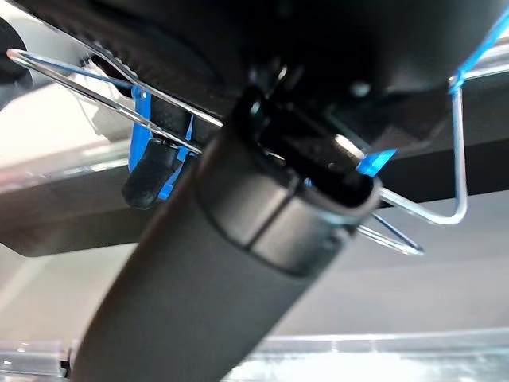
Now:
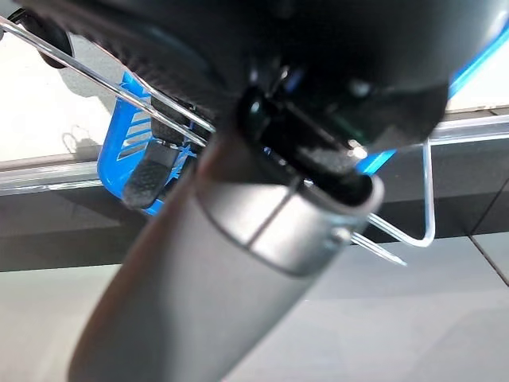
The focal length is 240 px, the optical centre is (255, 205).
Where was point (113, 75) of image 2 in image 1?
hidden
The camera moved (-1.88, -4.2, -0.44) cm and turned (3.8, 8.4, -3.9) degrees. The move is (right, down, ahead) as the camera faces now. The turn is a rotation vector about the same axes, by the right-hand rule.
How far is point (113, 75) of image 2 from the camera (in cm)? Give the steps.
In image 1: hidden, so can't triangulate
Depth by eye ≈ 48.4 cm
